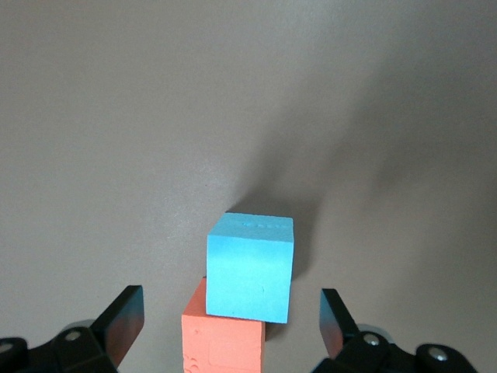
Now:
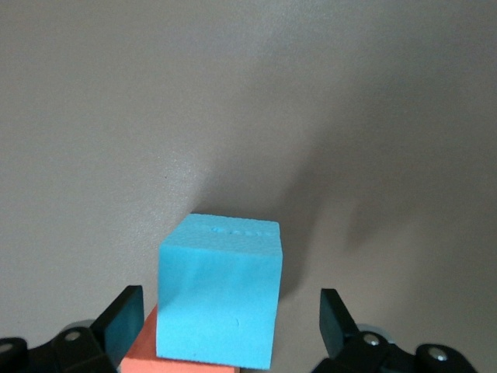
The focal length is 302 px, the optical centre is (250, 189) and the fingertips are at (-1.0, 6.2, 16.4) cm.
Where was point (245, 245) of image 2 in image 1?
[267, 234]
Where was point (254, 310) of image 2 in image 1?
[274, 280]
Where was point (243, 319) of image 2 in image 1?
[267, 287]
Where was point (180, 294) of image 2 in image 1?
[222, 269]
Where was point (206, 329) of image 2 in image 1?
[241, 294]
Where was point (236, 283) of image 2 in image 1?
[261, 261]
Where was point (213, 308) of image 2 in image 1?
[246, 279]
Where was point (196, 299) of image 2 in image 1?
[233, 273]
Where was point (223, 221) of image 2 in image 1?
[250, 217]
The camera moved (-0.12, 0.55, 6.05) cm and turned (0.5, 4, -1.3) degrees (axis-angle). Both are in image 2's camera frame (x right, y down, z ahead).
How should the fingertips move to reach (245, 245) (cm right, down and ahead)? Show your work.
Same point in image 1: (267, 234)
Lens distortion: small
Without the rotation = (267, 234) rotated by (-0.5, -4, 1.3) degrees = (245, 237)
Disparity in y = 237 - 245 = -8 px, too small to triangulate
Depth: about 15.3 cm
Right of the camera = (x - centre x) * depth / focal length = (245 - 250) * 15.3 / 302 = -0.3 cm
Down from the camera = (y - centre y) * depth / focal length = (245 - 189) * 15.3 / 302 = 2.8 cm
From the fingertips = (right, down, depth) - fingertips = (-0.3, 2.8, 15.3) - (-1.0, 6.2, 16.4) = (0.7, -3.4, -1.1) cm
If I closed now, would that point be between the fingertips? no
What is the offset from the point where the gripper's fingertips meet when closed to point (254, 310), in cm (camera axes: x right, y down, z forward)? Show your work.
Same point in image 1: (274, 280)
Lens distortion: small
Without the rotation = (274, 280) rotated by (-0.5, -4, 1.3) degrees = (251, 283)
Disparity in y = 283 - 310 = -27 px
Pixels from centre = 283 - 189 = 94 px
Depth = (focal length * move down - pixels from centre * move ahead) / disparity = (302 * 0.55 - 94 * 6.05) / (-27) = (166.1 - 568.7) / (-27) = -402.6 / (-27) = 14.9 cm
Right of the camera = (x - centre x) * depth / focal length = (254 - 250) * 14.9 / 302 = 0.2 cm
Down from the camera = (y - centre y) * depth / focal length = (310 - 189) * 14.9 / 302 = 6.0 cm
From the fingertips = (right, down, depth) - fingertips = (0.2, 6.0, 14.9) - (-1.0, 6.2, 16.4) = (1.2, -0.2, -1.5) cm
If I closed now, would that point be between the fingertips? yes
